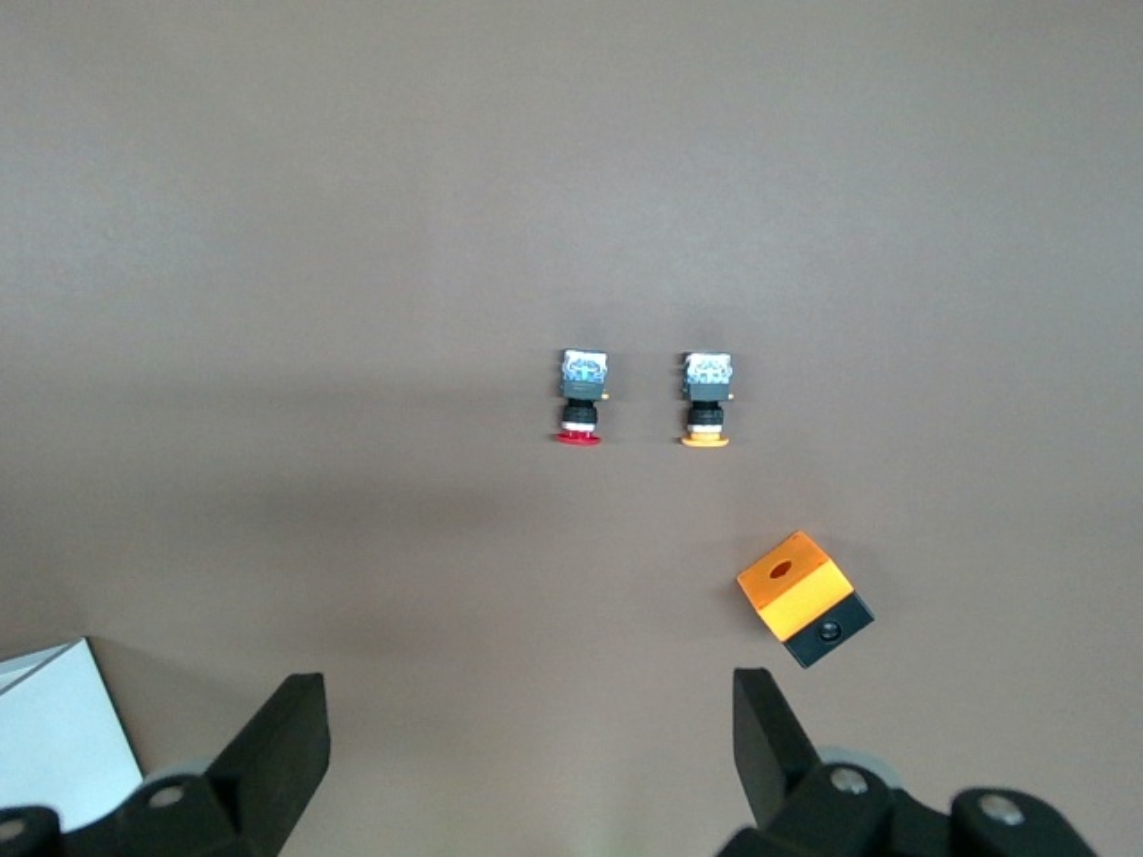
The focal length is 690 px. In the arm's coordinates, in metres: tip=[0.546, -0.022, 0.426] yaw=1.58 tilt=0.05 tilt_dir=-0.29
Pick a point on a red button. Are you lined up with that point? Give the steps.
Red button: at (579, 397)
Spot straight below the gripper: (564, 424)
Offset right in the picture ≈ 0.012 m
Offset up in the picture ≈ 0.022 m
Picture right, in the arm's axes = (cos(yaw), sin(yaw)) = (cos(1.58), sin(1.58)) = (-0.009, 1.000)
Picture up, in the arm's axes = (-sin(yaw), cos(yaw)) = (-1.000, -0.009)
Move = offset right * picture right + offset up * picture up = 0.012 * (-0.009, 1.000) + 0.022 * (-1.000, -0.009) = (-0.022, 0.012) m
Target = tip + move = (0.546, -0.022) + (-0.022, 0.012) = (0.524, -0.010) m
Distance to move = sqrt((-0.022)^2 + 0.012^2) = 0.025 m
Lined up (within 0.02 m)? 0.025 >= 0.02, so no
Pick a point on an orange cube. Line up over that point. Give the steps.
Orange cube: at (804, 600)
Spot straight below the gripper: (564, 424)
Offset right in the picture ≈ 0.187 m
Offset up in the picture ≈ -0.134 m
Picture right, in the arm's axes = (cos(yaw), sin(yaw)) = (cos(1.58), sin(1.58)) = (-0.009, 1.000)
Picture up, in the arm's axes = (-sin(yaw), cos(yaw)) = (-1.000, -0.009)
Move = offset right * picture right + offset up * picture up = 0.187 * (-0.009, 1.000) + (-0.134) * (-1.000, -0.009) = (0.132, 0.188) m
Target = tip + move = (0.546, -0.022) + (0.132, 0.188) = (0.678, 0.166) m
Distance to move = sqrt(0.132^2 + 0.188^2) = 0.230 m
Already lined up (within 0.02 m)? 0.230 >= 0.02, so no
